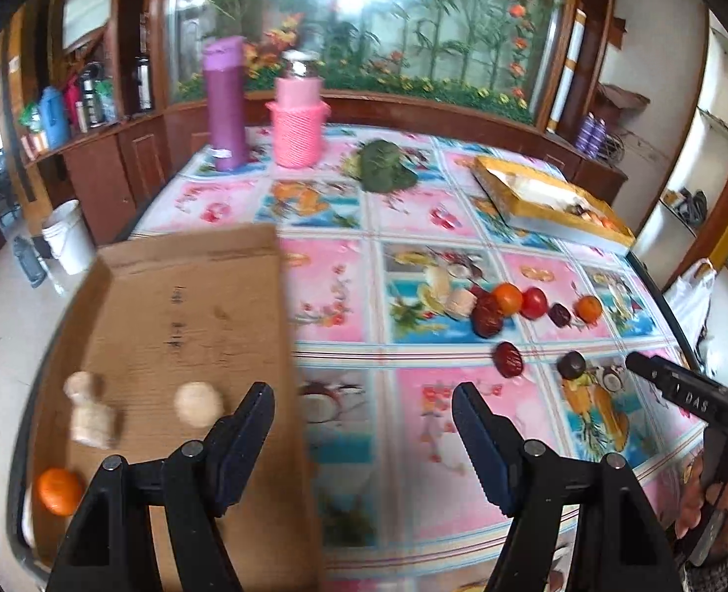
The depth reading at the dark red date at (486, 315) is 9 in.
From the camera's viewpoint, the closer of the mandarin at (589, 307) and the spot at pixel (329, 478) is the spot at pixel (329, 478).
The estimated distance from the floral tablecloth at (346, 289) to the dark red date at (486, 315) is 5 in.
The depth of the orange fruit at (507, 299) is 10 in.
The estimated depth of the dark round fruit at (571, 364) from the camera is 9 in.
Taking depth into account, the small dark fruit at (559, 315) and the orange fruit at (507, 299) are 3 in apart.
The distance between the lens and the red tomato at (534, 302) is 10 in.
